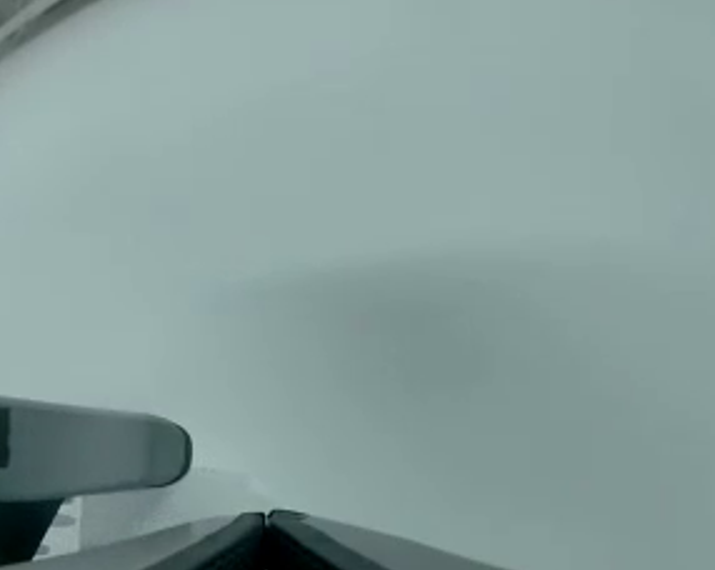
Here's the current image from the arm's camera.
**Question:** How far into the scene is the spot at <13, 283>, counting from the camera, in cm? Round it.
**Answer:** Approximately 33 cm.

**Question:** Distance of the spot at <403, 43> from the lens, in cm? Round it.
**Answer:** About 43 cm.

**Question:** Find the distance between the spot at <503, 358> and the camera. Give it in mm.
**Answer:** It's 248 mm away.

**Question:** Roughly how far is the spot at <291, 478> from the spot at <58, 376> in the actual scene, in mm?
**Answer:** Approximately 239 mm.

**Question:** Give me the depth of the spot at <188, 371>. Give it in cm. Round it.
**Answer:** Depth: 26 cm.

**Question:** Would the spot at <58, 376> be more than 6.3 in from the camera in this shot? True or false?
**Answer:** true

